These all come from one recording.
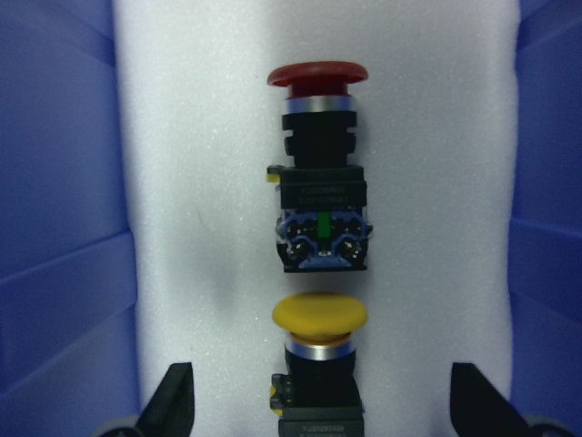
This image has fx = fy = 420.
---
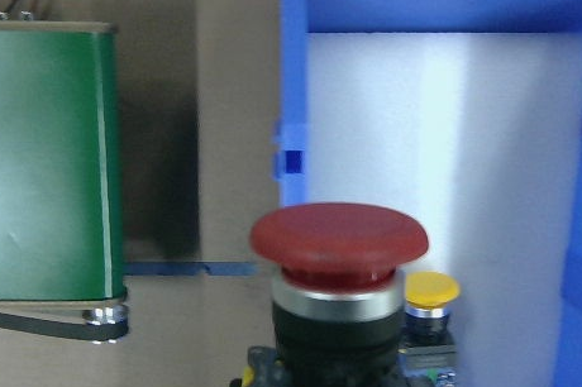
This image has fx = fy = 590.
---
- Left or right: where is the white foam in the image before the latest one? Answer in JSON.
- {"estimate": "left"}
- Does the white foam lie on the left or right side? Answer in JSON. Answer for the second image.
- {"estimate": "right"}
